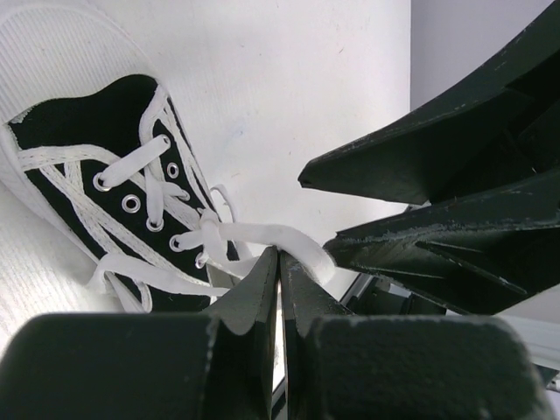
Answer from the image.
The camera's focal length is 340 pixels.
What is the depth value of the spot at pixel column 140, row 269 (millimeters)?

Estimated at 163 mm.

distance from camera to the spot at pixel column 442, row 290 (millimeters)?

Roughly 143 mm from the viewpoint.

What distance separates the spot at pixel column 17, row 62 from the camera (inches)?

About 5.2 in.

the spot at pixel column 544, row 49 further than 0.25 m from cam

No.

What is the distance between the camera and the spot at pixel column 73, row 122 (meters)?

Roughly 0.150 m from the viewpoint.

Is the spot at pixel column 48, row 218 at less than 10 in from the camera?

Yes.

